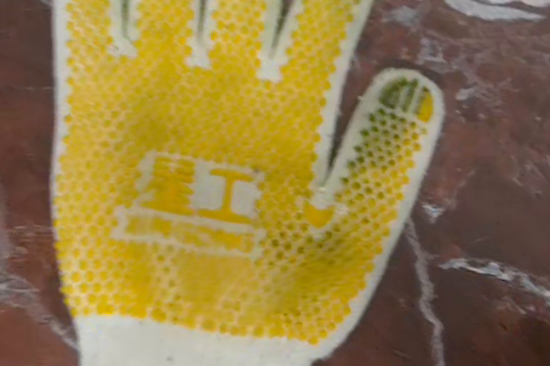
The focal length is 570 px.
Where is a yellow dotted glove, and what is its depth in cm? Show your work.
Pixel: (221, 233)
Endpoints: (52, 192), (417, 191)
Span in the image = √((417 - 52)² + (192 - 191)²) = 365 px
Real span ≈ 12.9 cm
Depth = focal length · real span / span in the image = 570 · 12.9 / 365 = 20.1 cm
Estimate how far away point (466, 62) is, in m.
0.233
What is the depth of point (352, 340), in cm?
20.5
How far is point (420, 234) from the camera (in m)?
0.216
